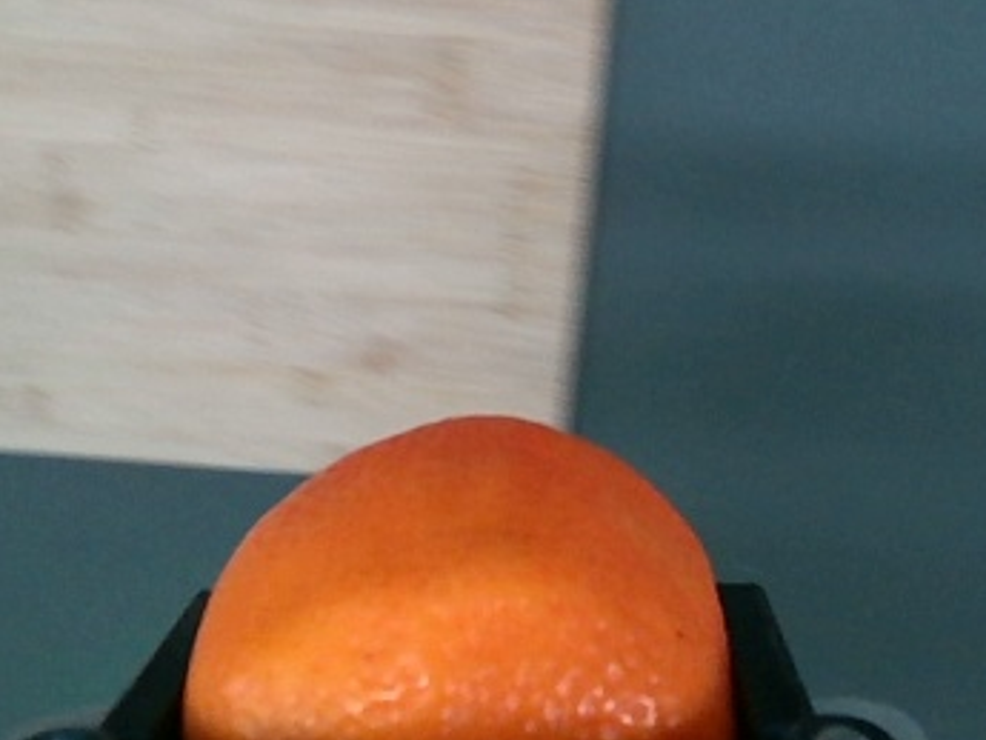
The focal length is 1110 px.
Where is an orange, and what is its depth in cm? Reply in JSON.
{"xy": [458, 724], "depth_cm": 10.7}
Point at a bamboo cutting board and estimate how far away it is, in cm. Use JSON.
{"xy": [158, 187], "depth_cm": 45.1}
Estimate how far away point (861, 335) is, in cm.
49.2
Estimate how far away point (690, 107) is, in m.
0.452
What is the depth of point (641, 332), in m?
0.491
